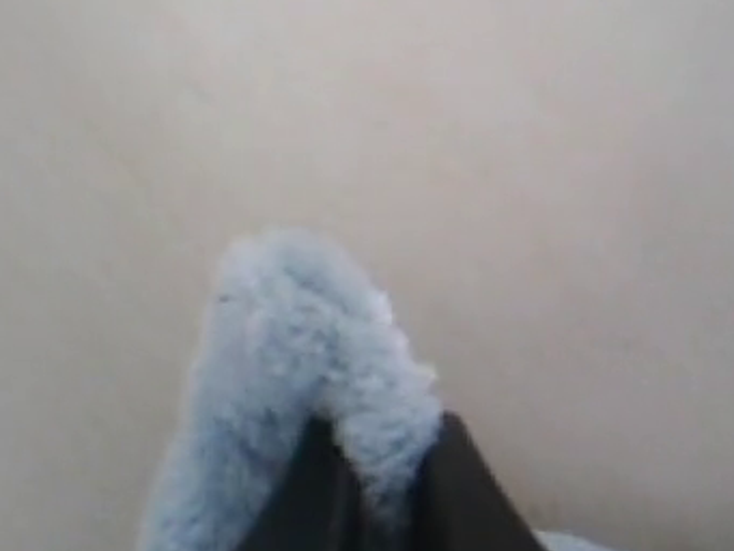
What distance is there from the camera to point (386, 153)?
152mm

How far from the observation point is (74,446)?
6.05 inches

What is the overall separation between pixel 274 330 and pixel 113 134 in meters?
0.048

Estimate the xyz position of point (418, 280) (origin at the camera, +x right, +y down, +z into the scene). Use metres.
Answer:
(0.008, 0.001, 0.155)

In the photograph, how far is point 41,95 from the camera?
0.145m

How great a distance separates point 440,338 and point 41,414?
5.8 cm

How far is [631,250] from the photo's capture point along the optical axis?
0.158 metres

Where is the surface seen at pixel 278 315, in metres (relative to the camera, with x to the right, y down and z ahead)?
(-0.009, 0.004, 0.114)

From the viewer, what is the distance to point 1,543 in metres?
0.155

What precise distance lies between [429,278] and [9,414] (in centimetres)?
6.2

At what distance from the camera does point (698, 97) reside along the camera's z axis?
156mm

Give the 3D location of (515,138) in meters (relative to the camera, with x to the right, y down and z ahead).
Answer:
(0.022, -0.020, 0.153)

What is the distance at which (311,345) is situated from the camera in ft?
0.370

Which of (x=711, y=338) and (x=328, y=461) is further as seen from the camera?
(x=711, y=338)

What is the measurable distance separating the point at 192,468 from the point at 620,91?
8.1 cm

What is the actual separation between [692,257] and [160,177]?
8.0 cm

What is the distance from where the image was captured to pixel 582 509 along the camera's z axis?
6.43 inches

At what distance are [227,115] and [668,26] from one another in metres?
0.066

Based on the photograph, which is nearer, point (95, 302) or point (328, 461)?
point (328, 461)

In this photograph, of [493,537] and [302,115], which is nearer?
[493,537]

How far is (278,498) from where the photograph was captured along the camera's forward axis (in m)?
0.097
